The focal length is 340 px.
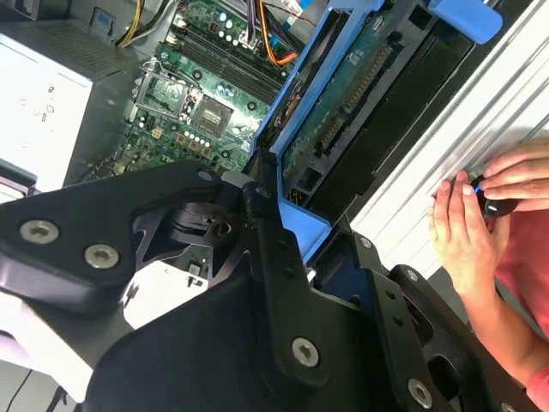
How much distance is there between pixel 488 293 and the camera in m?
0.536

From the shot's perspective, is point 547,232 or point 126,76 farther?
point 547,232

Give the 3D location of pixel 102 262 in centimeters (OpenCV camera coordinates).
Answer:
(-3.3, 1.1, 6.5)

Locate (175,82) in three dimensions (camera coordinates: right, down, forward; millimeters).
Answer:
(-117, -145, 406)

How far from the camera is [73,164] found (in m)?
0.331

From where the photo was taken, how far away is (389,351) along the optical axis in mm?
73

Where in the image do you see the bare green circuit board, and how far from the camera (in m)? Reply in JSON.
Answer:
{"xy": [343, 112], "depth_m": 0.113}

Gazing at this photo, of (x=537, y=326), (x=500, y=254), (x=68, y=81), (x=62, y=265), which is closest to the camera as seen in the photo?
(x=62, y=265)

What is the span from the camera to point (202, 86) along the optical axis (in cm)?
41.8

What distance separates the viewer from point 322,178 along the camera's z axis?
0.406 feet

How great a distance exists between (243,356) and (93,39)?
0.404 meters

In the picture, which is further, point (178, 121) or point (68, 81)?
point (178, 121)

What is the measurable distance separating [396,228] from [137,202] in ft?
1.695

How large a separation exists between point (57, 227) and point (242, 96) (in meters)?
0.382

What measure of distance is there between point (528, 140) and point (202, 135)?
44.7 cm

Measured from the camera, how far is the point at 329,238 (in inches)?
5.14

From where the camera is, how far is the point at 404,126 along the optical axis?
0.359 feet

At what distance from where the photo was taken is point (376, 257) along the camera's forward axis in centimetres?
11.9
